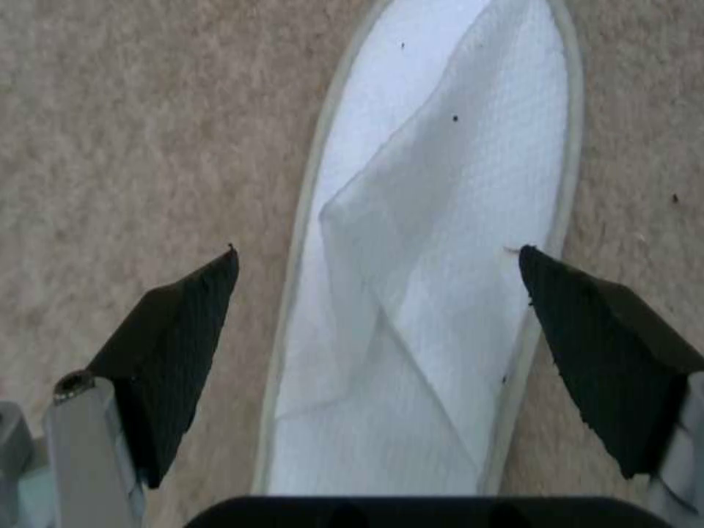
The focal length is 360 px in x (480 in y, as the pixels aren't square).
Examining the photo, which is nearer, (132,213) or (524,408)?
(524,408)

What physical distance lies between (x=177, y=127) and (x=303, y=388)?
0.411ft

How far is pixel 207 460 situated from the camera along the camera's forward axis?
5.93 inches

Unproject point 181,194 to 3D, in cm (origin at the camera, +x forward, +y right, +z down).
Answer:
(17.8, -8.7, -2.7)

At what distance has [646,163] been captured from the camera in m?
0.15

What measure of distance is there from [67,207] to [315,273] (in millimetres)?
143

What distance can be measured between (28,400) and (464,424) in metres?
0.20

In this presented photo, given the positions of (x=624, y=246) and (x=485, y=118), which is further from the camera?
(x=485, y=118)

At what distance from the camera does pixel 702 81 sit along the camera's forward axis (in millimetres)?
151

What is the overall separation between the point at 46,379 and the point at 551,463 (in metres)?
0.23

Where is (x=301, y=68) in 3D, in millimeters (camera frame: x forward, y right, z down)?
(182, -27, -77)

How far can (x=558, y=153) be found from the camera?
15.6cm

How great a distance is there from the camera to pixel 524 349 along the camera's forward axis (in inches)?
5.58

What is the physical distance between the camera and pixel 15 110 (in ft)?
0.68

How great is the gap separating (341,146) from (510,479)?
0.13 m

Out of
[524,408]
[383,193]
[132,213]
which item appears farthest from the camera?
[132,213]

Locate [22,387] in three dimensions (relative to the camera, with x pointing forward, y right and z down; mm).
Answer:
(171, -162, 45)

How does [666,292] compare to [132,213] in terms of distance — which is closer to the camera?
[666,292]

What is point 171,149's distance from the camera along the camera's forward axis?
0.18 meters

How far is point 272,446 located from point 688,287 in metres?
0.17

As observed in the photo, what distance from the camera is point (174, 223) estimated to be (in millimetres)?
175

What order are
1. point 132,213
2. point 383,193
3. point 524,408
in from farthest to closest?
point 132,213 → point 383,193 → point 524,408

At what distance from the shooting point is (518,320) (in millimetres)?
145
